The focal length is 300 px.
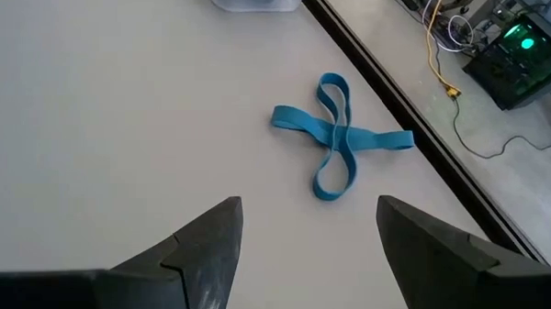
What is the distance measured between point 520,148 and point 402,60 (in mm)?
1009

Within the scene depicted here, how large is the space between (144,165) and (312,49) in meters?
0.25

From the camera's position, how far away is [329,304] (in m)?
0.23

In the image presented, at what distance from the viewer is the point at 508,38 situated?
7.080 feet

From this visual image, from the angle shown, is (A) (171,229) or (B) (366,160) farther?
(B) (366,160)

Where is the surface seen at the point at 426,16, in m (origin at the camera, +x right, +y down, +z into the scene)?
(1.318, -1.202, 2.575)

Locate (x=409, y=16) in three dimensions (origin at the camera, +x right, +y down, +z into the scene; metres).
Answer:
(1.142, -1.184, 2.528)

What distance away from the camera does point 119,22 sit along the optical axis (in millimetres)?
307

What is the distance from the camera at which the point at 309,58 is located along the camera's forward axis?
37.2cm

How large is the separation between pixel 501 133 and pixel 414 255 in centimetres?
249.3

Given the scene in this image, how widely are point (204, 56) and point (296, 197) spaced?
0.584 ft

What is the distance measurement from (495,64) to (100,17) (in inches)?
108.07

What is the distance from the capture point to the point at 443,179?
1.097 feet

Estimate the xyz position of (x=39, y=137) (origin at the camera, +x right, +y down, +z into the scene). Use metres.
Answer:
(-0.175, -0.012, 0.225)

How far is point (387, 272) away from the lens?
0.26 meters

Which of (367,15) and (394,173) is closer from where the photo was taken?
(394,173)

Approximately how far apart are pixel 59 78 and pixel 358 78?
1.033 ft

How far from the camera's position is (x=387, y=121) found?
35.4 cm

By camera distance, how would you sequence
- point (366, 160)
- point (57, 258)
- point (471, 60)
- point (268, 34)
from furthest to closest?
point (471, 60)
point (268, 34)
point (366, 160)
point (57, 258)

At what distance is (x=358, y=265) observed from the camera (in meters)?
0.25

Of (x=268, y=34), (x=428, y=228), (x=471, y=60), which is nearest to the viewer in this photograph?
(x=428, y=228)

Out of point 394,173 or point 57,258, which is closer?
point 57,258

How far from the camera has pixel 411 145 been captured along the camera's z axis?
0.31m
